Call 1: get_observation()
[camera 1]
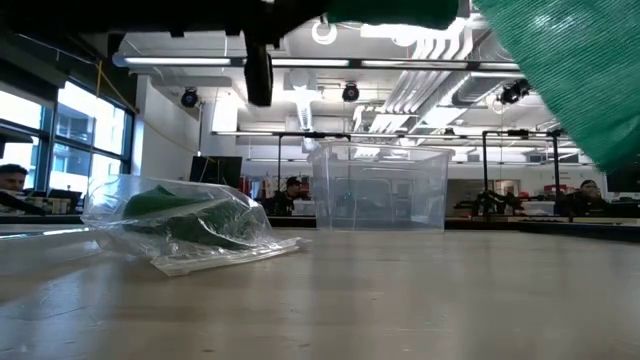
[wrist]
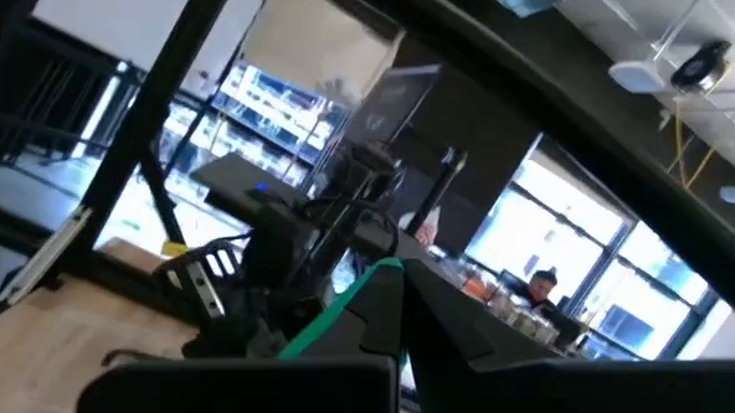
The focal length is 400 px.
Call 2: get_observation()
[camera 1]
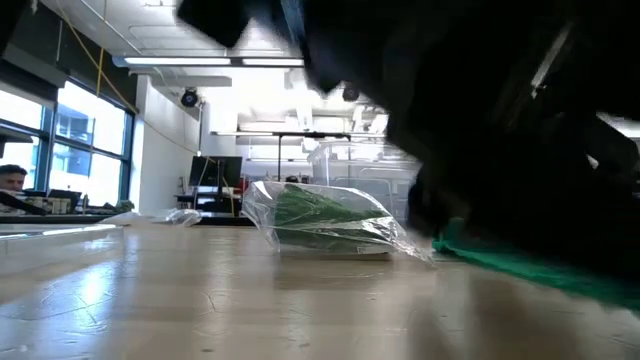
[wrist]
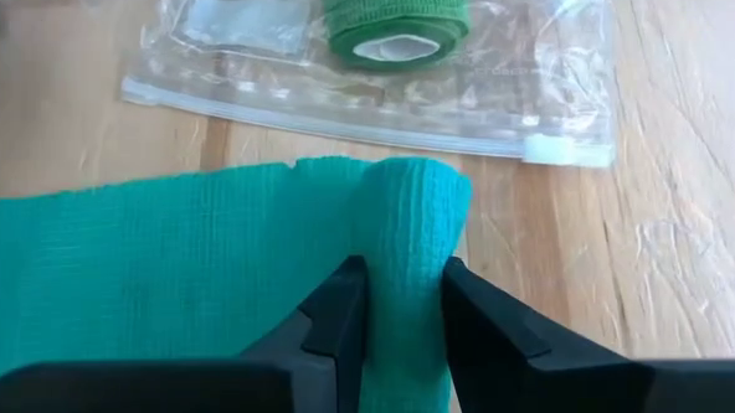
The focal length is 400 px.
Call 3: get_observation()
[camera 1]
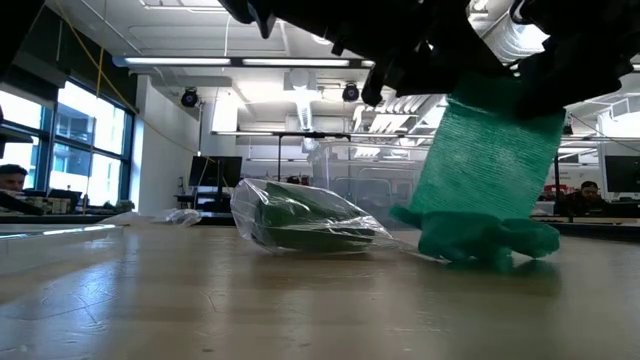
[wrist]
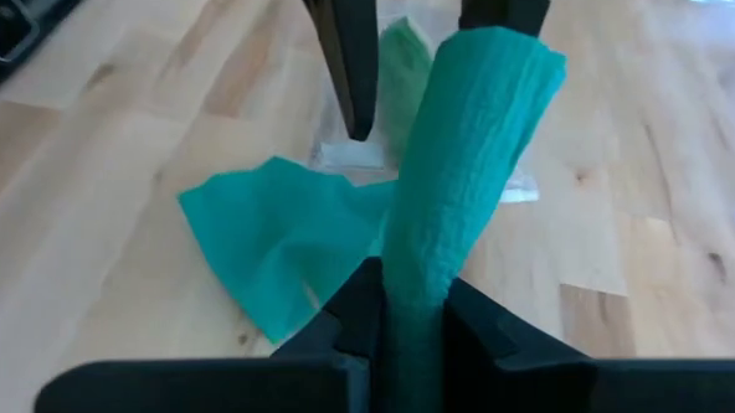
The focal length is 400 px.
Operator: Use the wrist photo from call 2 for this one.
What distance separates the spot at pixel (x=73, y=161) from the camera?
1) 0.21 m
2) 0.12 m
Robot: 2
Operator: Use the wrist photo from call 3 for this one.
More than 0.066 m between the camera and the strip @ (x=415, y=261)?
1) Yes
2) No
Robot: 1
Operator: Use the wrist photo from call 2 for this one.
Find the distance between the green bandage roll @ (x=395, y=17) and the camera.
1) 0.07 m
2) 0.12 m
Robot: 2
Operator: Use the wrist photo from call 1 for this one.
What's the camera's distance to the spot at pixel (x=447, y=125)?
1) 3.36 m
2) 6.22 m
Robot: 1
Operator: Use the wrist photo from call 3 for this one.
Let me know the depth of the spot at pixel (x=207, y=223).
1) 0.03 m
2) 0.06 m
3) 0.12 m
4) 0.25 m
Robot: 4
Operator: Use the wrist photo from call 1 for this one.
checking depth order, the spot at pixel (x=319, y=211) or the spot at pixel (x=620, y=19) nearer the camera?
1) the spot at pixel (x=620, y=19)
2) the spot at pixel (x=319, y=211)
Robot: 2
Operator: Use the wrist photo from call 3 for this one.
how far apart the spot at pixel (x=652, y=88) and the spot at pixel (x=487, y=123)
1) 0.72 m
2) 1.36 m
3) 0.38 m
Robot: 3
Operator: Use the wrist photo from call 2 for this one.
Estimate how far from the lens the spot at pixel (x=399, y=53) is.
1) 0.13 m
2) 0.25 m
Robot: 1
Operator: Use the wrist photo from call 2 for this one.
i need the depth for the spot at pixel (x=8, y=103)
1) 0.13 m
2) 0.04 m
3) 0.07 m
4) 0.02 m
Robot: 1
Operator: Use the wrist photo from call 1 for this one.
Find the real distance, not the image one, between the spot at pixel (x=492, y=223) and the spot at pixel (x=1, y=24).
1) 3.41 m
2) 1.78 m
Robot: 1
